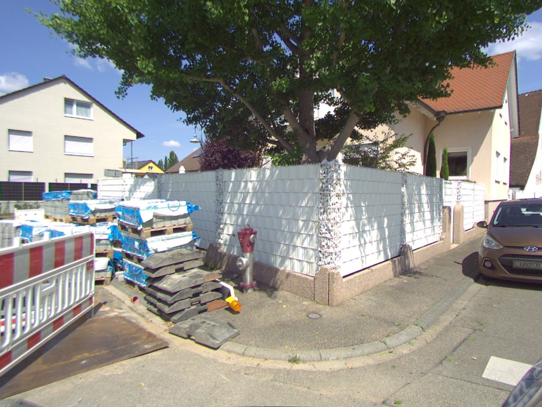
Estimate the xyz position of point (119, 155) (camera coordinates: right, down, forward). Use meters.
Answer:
(-12.71, -3.88, 28.18)

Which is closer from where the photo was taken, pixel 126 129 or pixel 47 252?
pixel 47 252

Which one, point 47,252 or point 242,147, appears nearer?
point 47,252

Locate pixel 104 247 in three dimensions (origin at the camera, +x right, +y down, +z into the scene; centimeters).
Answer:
(-295, 74, 597)

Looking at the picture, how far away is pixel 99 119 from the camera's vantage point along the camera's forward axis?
27.0 meters

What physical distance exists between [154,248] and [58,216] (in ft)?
17.5

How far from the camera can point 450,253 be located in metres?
8.62

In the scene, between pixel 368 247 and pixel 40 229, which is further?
pixel 40 229

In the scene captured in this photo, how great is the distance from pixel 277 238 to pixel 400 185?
2.86 m

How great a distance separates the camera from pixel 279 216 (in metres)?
5.55

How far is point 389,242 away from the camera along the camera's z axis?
6.31m

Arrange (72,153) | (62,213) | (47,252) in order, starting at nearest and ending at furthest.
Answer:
(47,252) → (62,213) → (72,153)

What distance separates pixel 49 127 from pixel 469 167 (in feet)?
89.5

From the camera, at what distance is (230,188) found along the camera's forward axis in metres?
6.54

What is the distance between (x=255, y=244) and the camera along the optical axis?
6.04 metres

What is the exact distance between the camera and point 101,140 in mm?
27222

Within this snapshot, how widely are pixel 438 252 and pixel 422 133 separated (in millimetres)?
8980

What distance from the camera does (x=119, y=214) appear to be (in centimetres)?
561

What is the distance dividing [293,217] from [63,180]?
2597 centimetres

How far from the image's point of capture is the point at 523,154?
26288mm

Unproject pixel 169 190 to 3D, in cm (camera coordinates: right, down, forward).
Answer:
(-257, -32, 855)

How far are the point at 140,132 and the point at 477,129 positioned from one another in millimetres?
25130

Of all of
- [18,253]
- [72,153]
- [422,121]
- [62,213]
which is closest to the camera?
[18,253]
